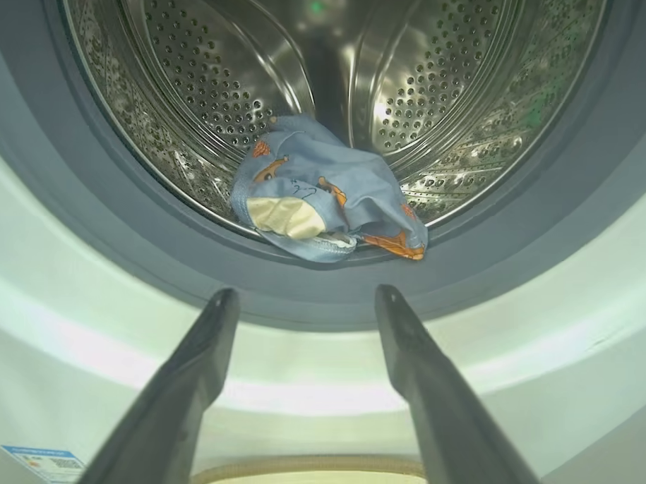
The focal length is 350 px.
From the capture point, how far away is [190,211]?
23.1 centimetres

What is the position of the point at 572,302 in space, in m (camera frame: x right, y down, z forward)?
(0.159, 0.039, 0.219)

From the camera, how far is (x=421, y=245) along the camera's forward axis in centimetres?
23.7

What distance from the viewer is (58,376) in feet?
0.70

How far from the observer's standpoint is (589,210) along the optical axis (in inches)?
6.97

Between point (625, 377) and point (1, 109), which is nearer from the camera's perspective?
point (1, 109)

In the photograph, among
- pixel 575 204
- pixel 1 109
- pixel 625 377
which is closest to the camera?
pixel 1 109

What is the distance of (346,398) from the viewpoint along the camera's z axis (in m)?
0.27

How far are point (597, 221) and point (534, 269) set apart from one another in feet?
0.13

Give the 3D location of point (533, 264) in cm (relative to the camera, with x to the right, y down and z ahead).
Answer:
(11.8, 1.3, 19.5)

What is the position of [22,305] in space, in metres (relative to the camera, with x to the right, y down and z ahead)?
(-0.173, 0.037, 0.188)

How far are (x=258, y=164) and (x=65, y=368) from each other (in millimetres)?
198

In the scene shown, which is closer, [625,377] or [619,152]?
[619,152]

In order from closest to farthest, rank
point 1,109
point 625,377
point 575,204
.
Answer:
point 1,109, point 575,204, point 625,377

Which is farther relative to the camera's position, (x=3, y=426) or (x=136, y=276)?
(x=3, y=426)

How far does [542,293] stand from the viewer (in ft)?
0.71

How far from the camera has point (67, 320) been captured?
20.1 centimetres

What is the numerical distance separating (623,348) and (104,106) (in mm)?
351

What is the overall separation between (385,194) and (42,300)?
8.75 inches

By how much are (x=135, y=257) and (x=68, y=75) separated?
9.3 centimetres

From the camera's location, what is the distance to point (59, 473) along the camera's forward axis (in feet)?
1.09

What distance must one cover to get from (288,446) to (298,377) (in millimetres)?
86

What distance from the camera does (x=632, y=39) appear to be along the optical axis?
15.3 centimetres
